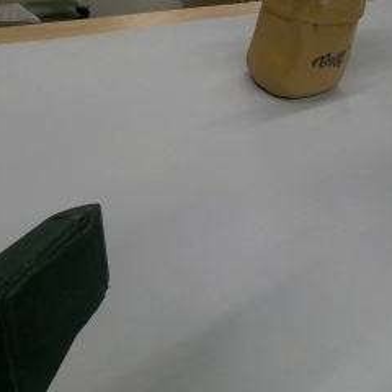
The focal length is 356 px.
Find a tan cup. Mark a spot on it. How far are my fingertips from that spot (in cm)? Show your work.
Where the fingertips would meet: at (266, 219), depth: about 11.4 cm
Tan cup: at (301, 49), depth: about 25.9 cm
Ahead = object depth - fingertip depth = 25.9 - 11.4 = 14.5 cm
Right of the fingertips: about 3.8 cm
Down from the fingertips: about -11.5 cm
Distance = sqrt(ahead^2 + right^2 + down^2) = sqrt(14.5^2 + 3.8^2 + (-11.5)^2) = 18.9 cm
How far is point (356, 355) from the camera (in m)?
0.145
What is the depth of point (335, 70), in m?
0.284
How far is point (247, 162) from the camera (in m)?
0.227
